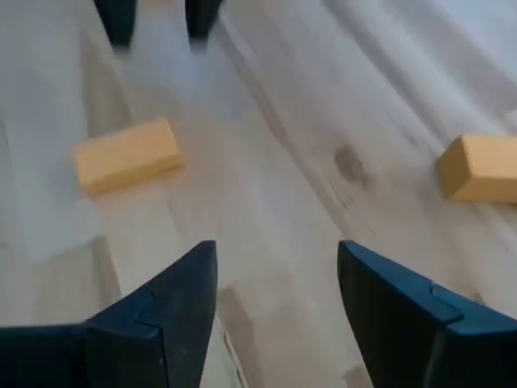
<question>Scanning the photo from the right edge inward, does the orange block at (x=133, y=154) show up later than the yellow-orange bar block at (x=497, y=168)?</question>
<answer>yes</answer>
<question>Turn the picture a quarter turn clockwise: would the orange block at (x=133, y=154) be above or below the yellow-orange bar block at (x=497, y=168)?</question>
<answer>above</answer>
